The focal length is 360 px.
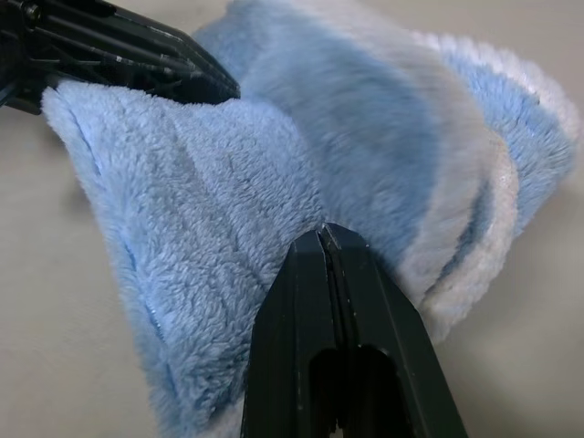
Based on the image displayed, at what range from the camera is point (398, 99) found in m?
0.080

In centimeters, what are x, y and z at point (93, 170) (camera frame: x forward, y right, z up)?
(8.6, -4.6, 1.2)

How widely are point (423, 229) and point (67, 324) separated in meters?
0.097

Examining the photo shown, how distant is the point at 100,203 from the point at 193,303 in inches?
1.29

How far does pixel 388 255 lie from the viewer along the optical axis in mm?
79

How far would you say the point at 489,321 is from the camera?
85 mm

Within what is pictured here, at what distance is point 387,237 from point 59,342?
0.298ft

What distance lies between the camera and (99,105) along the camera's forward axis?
0.316 feet

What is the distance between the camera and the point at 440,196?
0.248 feet

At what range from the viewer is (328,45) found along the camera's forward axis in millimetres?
91

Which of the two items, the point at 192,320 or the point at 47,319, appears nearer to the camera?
the point at 192,320

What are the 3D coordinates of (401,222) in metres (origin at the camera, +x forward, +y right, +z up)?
(0.080, 0.025, -0.001)

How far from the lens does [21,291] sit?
110 mm

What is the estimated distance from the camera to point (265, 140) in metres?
0.109

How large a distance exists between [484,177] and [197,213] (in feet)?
0.219

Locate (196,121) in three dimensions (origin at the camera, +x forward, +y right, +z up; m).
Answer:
(0.105, -0.027, 0.028)

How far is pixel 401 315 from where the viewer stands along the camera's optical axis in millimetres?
65

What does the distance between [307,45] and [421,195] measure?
52 millimetres
